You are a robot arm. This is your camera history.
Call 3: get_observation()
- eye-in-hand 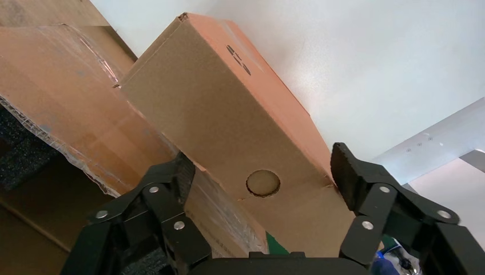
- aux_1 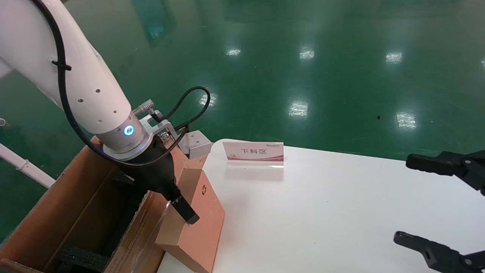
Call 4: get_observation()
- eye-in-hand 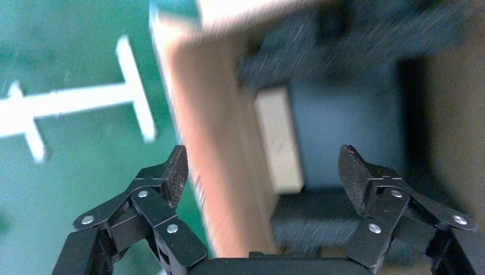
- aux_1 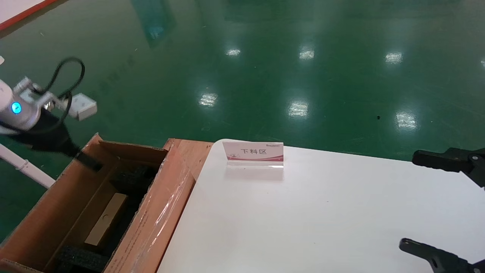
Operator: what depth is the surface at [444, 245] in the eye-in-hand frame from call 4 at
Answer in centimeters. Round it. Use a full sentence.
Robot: Measured from the camera, the surface at [444, 245] in the eye-in-hand frame from call 4 is 9 centimetres away.
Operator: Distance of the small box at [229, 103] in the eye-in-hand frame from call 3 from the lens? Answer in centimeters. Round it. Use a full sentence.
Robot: The small box at [229, 103] in the eye-in-hand frame from call 3 lies at roughly 12 centimetres from the camera.
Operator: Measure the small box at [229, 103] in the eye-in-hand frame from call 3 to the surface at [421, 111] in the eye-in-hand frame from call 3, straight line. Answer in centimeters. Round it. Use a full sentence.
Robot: A straight line from the small box at [229, 103] in the eye-in-hand frame from call 3 to the surface at [421, 111] in the eye-in-hand frame from call 3 would be 34 centimetres long.
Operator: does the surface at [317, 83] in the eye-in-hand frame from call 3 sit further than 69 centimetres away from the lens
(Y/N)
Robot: N
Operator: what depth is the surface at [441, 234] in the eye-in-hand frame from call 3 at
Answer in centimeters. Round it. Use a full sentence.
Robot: The camera is separated from the surface at [441, 234] in the eye-in-hand frame from call 3 by 9 centimetres.
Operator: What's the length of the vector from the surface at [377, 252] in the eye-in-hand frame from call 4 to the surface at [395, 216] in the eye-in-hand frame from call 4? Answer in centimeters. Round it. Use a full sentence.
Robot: The distance separating the surface at [377, 252] in the eye-in-hand frame from call 4 and the surface at [395, 216] in the eye-in-hand frame from call 4 is roughly 2 centimetres.
